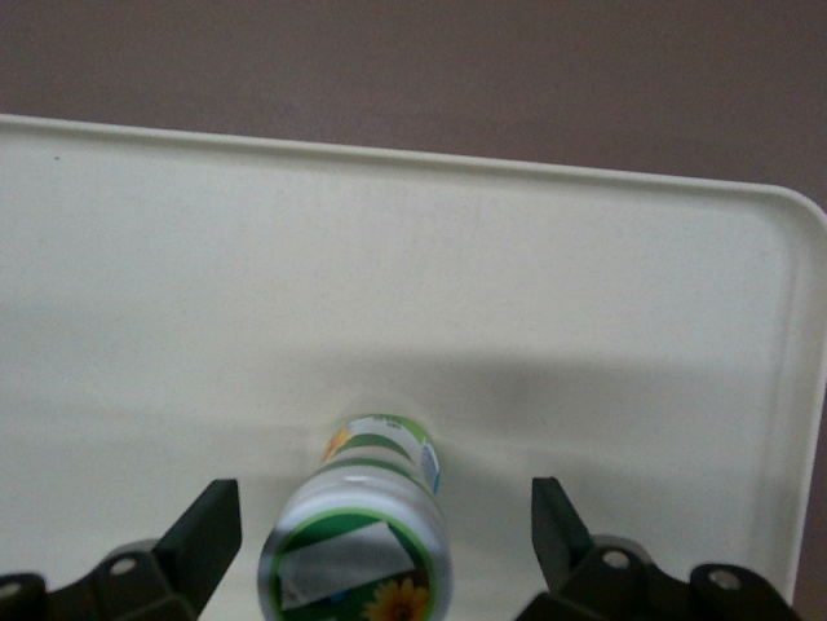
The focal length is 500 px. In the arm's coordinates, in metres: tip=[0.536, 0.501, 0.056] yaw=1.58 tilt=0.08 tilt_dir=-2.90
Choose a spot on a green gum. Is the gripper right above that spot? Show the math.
Green gum: pixel (359, 555)
Going straight down, the gripper lands at: (388, 482)
Offset right in the picture ≈ -0.007 m
Offset up in the picture ≈ -0.013 m
Picture right, in the arm's axes = (cos(yaw), sin(yaw)) = (cos(1.58), sin(1.58)) = (-0.009, 1.000)
Picture up, in the arm's axes = (-sin(yaw), cos(yaw)) = (-1.000, -0.009)
Move = offset right × picture right + offset up × picture up = -0.007 × (-0.009, 1.000) + (-0.013) × (-1.000, -0.009) = (0.013, -0.007) m
New position = tip + move = (0.536, 0.501) + (0.013, -0.007) = (0.549, 0.494) m
Distance to move = √(0.013² + (-0.007)²) = 0.015 m
Lined up (within 0.02 m)? 0.015 < 0.02, so yes
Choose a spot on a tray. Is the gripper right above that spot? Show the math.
Tray: pixel (543, 325)
Going straight down, the gripper lands at: (388, 482)
Offset right in the picture ≈ 0.062 m
Offset up in the picture ≈ 0.042 m
Picture right, in the arm's axes = (cos(yaw), sin(yaw)) = (cos(1.58), sin(1.58)) = (-0.009, 1.000)
Picture up, in the arm's axes = (-sin(yaw), cos(yaw)) = (-1.000, -0.009)
Move = offset right × picture right + offset up × picture up = 0.062 × (-0.009, 1.000) + 0.042 × (-1.000, -0.009) = (-0.043, 0.062) m
New position = tip + move = (0.536, 0.501) + (-0.043, 0.062) = (0.493, 0.563) m
Distance to move = √((-0.043)² + 0.062²) = 0.075 m
Lined up (within 0.02 m)? 0.075 ≥ 0.02, so no
